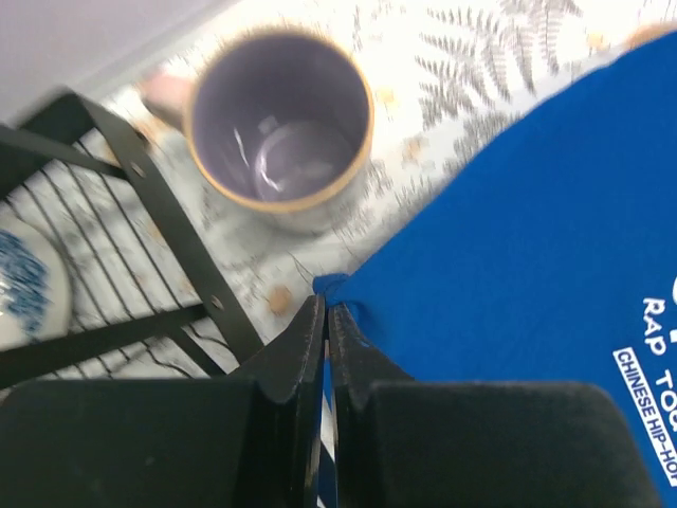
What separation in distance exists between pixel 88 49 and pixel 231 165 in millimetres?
172

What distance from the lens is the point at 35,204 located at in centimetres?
30.3

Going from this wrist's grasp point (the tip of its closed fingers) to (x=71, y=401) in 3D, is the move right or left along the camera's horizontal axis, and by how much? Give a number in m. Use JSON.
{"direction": "left", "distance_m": 0.019}

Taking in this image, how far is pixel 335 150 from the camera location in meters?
0.291

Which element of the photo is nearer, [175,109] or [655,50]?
[175,109]

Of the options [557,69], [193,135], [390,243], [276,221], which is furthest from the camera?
[557,69]

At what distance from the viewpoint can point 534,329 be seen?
0.271 meters

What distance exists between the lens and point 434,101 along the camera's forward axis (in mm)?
299

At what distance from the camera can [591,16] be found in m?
0.295

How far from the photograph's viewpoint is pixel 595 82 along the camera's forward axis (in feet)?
0.923

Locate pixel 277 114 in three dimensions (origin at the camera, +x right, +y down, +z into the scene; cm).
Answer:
(-3.4, -9.2, 26.7)

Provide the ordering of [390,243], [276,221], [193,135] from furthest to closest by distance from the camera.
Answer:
[390,243] → [276,221] → [193,135]

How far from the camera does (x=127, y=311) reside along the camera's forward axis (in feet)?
0.968

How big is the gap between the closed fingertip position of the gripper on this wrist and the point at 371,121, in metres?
0.086

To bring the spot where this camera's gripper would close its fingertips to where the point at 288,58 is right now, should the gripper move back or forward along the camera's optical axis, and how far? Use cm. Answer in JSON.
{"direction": "forward", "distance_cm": 5.2}

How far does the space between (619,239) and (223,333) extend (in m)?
0.263

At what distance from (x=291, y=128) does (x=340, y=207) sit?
0.086m

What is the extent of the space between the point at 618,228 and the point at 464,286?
112mm

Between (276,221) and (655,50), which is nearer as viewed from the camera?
(276,221)

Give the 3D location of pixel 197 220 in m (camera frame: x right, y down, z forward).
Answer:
(-0.098, -0.027, 0.305)

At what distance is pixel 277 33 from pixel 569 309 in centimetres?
24.3

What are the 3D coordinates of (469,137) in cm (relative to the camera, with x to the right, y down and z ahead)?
(10.0, -8.6, 29.6)

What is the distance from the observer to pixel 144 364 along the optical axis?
28.9 cm

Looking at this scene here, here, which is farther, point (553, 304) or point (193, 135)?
point (553, 304)

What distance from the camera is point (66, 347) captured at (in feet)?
0.435

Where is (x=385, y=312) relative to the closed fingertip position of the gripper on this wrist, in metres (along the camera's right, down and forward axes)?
(0.038, 0.018, 0.122)

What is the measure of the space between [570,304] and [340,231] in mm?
162
